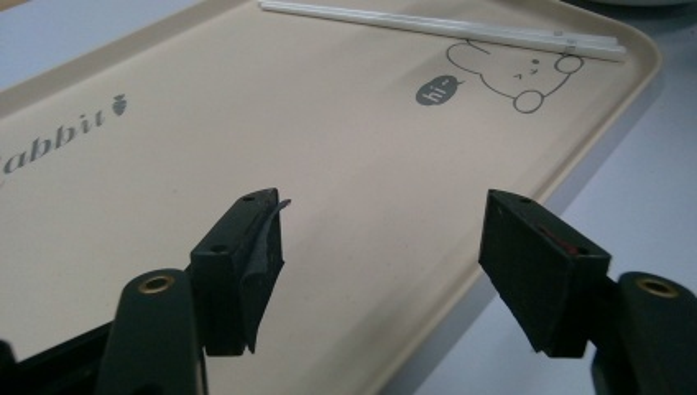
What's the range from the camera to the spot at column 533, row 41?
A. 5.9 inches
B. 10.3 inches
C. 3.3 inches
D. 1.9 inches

B

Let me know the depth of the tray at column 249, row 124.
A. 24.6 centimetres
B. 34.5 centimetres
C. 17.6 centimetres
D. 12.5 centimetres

A

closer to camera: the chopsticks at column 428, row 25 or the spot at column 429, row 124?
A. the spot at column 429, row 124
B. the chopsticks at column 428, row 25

A

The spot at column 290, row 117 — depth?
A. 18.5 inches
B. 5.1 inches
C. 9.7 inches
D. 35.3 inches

C

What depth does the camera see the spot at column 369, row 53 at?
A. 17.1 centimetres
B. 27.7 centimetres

B

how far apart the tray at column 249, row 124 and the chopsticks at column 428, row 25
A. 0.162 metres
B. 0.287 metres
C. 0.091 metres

A

